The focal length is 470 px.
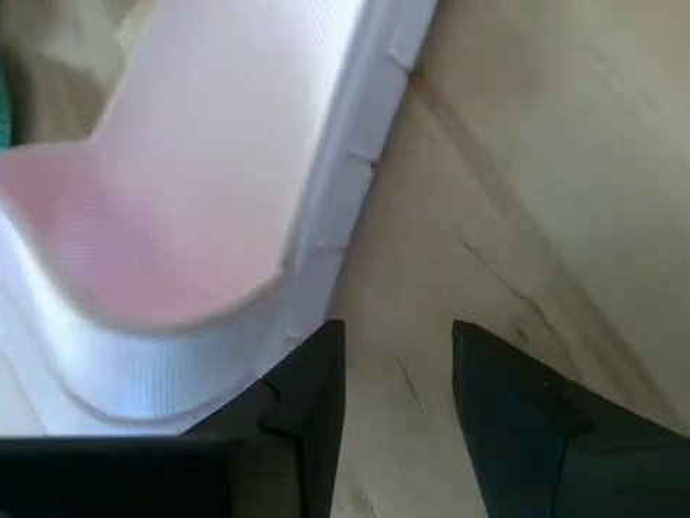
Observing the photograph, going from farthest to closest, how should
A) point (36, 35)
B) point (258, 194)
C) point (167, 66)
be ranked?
point (36, 35) > point (167, 66) > point (258, 194)

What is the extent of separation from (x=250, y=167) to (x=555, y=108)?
8.9 cm

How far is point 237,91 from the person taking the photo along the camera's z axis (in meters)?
0.15

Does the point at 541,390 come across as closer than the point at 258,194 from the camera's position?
Yes

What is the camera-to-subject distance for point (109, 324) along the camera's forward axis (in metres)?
0.11

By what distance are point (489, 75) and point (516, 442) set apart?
0.09 metres

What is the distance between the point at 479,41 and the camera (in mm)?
121

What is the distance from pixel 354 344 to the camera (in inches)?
5.26

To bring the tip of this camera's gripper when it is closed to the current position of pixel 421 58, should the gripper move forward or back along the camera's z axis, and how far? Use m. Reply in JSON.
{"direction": "forward", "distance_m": 0.020}

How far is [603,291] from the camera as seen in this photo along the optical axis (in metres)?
0.10

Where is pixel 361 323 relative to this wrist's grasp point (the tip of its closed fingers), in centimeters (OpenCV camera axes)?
(-1.0, -0.2, 2.4)

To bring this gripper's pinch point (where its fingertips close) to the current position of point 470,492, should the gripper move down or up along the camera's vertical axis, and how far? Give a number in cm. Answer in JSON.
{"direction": "down", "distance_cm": 3.8}

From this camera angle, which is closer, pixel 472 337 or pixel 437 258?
pixel 472 337

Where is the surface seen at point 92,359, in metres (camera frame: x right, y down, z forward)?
(-0.060, 0.024, 0.113)

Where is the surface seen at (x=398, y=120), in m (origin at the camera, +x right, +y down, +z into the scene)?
(0.015, -0.039, 0.131)

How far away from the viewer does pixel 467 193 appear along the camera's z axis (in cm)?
11.9

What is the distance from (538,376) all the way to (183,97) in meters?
0.14

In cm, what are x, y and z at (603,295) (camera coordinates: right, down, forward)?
(5.8, 0.8, 10.1)

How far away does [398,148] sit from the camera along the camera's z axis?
0.13 metres

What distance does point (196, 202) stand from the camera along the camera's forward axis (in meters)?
0.15

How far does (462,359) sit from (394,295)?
38 mm

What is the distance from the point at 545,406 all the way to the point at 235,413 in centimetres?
4.3

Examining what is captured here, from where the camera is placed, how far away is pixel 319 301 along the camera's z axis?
131 millimetres

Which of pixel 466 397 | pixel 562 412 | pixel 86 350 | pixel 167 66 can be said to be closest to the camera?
pixel 562 412

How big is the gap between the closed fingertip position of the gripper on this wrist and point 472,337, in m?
0.02

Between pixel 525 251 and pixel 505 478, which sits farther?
pixel 525 251
